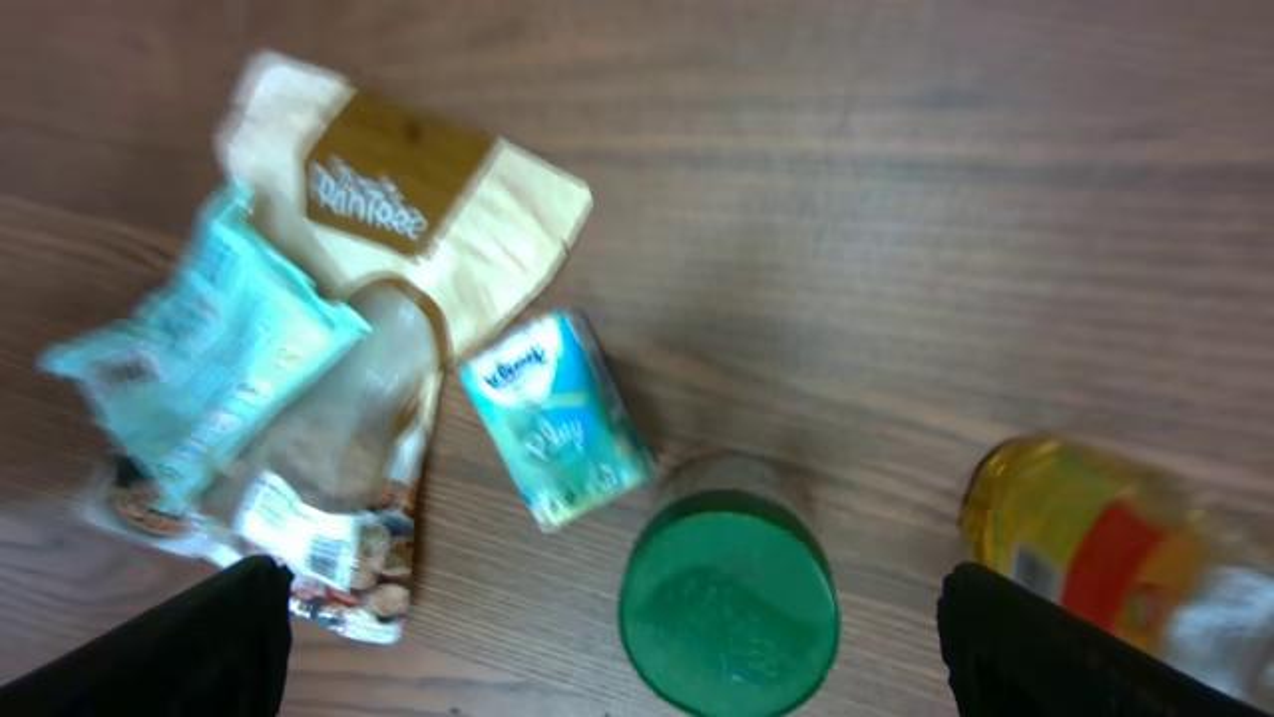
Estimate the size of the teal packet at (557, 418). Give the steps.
True size: about 7.5 cm
Opposite edges: (513, 333), (602, 503)
Size in the image = sqrt((602 - 513)^2 + (503 - 333)^2) = 192 px
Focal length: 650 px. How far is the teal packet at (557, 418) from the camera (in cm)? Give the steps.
Depth = focal length * true size / size in the image = 650 * 7.5 / 192 = 25.4 cm
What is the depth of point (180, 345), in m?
0.267
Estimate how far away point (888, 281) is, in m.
0.258
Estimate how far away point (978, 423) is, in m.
0.255
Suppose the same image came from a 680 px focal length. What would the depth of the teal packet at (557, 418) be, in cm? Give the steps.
Depth = focal length * true size / size in the image = 680 * 7.5 / 192 = 26.6 cm
